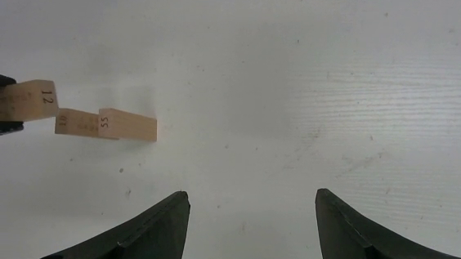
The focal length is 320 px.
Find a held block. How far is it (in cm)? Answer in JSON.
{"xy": [29, 99], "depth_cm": 21.5}
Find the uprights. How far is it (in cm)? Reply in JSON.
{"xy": [78, 123], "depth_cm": 31.0}
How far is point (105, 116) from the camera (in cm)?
28.8
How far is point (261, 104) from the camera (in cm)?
33.1
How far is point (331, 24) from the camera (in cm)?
31.7
